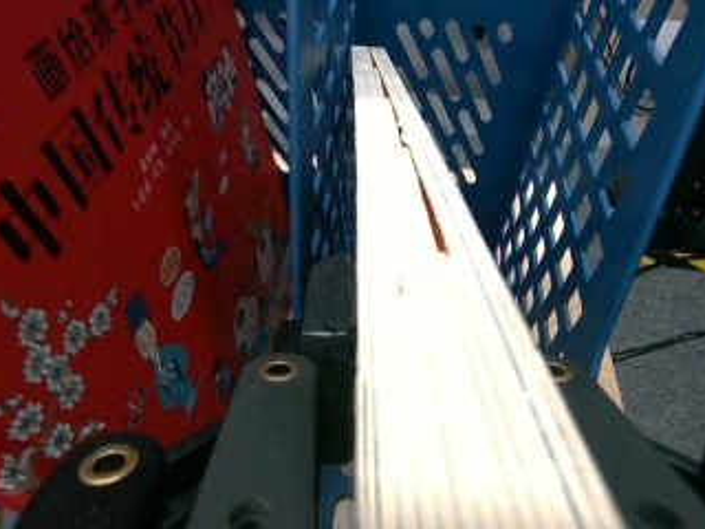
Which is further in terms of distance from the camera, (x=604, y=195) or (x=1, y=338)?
(x=604, y=195)

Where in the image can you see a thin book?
(432, 331)

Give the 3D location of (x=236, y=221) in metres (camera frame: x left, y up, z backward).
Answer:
(0.046, 0.017, -0.188)

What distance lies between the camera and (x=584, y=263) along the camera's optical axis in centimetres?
14.3

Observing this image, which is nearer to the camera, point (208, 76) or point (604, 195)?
point (604, 195)

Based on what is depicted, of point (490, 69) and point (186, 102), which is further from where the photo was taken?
point (490, 69)

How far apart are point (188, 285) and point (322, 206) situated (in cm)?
4.9

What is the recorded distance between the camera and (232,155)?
18.3 cm

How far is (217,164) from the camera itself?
16.9cm

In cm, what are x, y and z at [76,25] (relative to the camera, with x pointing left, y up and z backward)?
(5.8, 5.0, -9.8)

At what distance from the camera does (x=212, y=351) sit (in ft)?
0.543

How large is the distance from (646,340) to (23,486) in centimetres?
109.7

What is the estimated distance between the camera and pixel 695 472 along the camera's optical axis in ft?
0.220

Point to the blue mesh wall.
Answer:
(587, 142)

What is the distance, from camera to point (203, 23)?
6.25 inches

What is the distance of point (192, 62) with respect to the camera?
15.0cm

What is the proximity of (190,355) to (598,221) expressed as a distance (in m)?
0.128

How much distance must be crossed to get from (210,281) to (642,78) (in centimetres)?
13.9

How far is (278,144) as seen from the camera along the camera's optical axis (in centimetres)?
25.5
